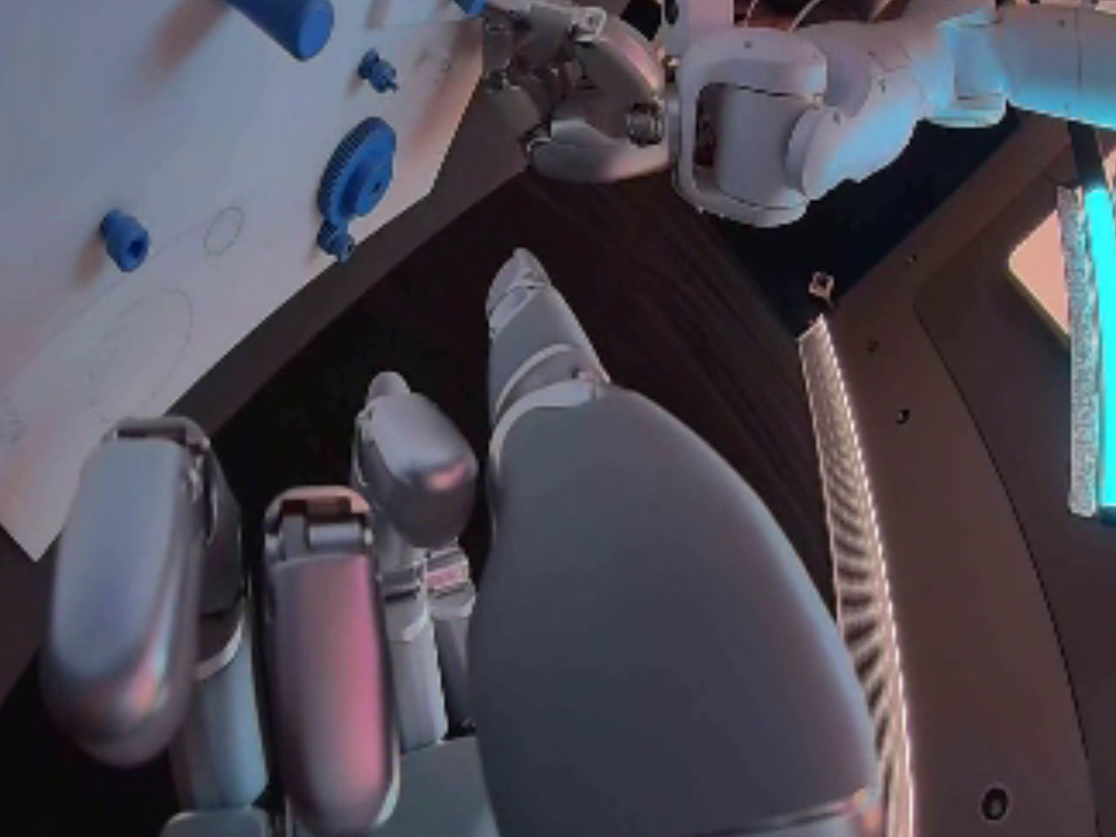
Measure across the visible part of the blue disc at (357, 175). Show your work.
Physical span ≈ 7.4 cm
Edges: (318, 241), (388, 126)
Apparent span = √((388 - 318)² + (241 - 126)²) = 135 px
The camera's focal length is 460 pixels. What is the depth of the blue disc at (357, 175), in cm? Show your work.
Depth = focal length · physical span / apparent span = 460 · 7.4 / 135 = 25.2 cm
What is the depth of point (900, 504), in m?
1.480
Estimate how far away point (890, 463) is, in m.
1.620
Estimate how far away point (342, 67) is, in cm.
18.5
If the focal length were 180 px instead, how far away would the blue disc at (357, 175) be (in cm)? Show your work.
Depth = focal length · physical span / apparent span = 180 · 7.4 / 135 = 9.9 cm
